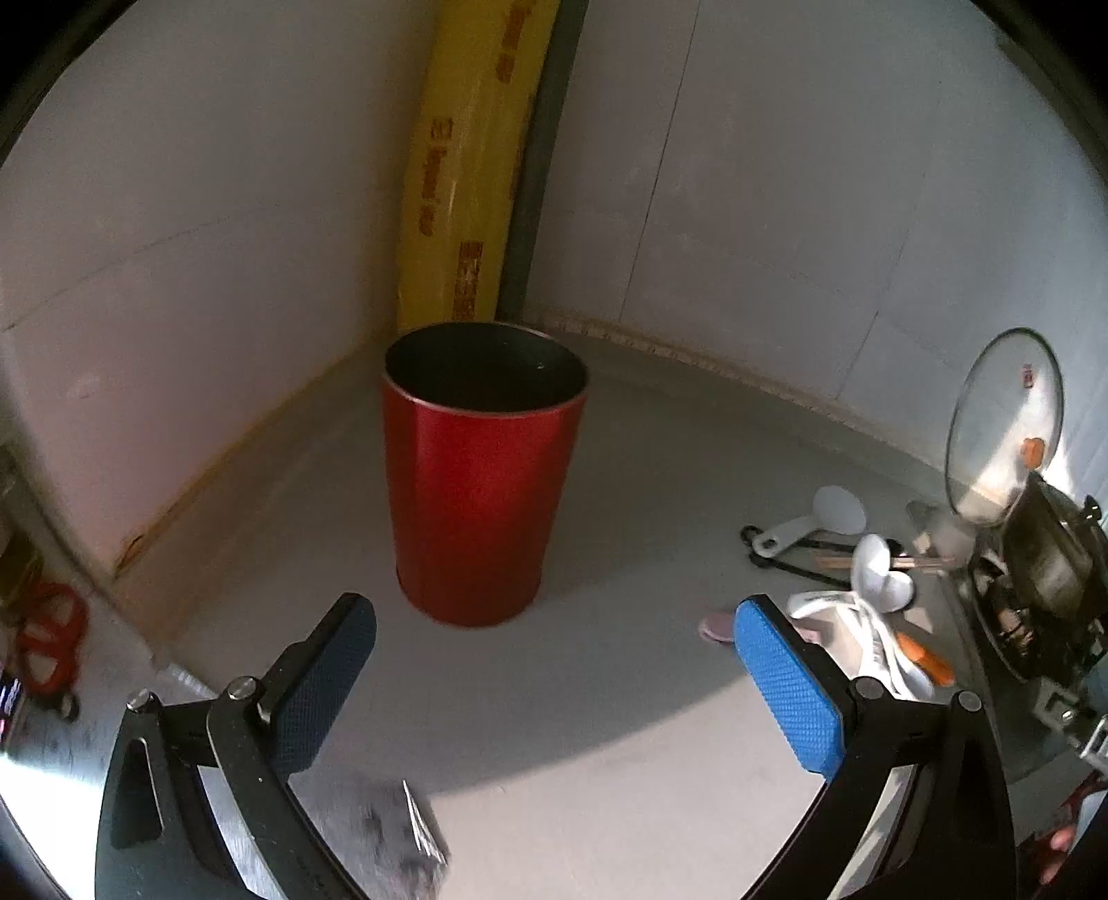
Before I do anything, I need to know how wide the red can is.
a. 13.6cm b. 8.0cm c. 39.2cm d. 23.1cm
b.

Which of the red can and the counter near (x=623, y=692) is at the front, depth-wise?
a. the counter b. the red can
b.

